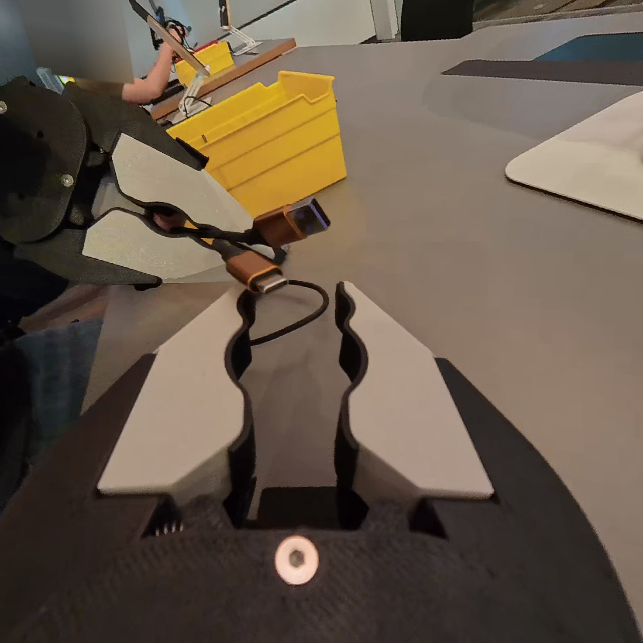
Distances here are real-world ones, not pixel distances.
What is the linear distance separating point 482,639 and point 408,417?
0.125ft

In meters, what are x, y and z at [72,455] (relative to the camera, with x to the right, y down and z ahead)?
(-0.048, 0.026, 0.064)

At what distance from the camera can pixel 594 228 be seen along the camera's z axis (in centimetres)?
24.3

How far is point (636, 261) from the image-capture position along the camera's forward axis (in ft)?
0.706

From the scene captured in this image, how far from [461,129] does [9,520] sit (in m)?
0.484

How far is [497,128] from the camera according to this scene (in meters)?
0.385

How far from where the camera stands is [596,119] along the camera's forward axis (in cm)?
32.7

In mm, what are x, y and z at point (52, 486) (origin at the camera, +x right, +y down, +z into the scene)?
(-48, 29, 59)

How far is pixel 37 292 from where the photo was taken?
28.4 cm

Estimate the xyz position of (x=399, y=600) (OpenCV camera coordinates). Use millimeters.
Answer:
(10, 36, 47)

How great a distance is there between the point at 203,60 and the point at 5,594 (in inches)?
87.21

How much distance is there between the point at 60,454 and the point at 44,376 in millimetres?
357

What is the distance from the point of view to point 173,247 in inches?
6.70

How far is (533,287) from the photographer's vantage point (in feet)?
0.736

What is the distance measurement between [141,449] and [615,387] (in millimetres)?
197

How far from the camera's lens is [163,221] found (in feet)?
0.631

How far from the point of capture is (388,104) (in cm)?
56.4
